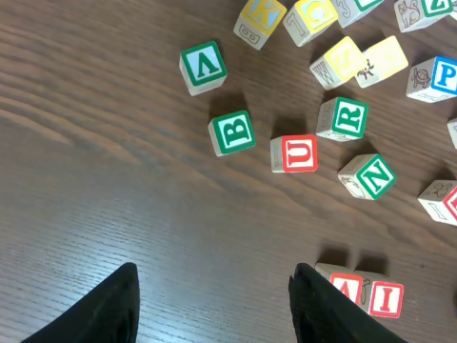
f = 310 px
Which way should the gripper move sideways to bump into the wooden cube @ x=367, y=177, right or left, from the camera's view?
right
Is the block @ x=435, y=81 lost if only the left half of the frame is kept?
yes
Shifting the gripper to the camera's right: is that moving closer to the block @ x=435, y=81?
yes
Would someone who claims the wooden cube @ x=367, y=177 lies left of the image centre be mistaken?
yes
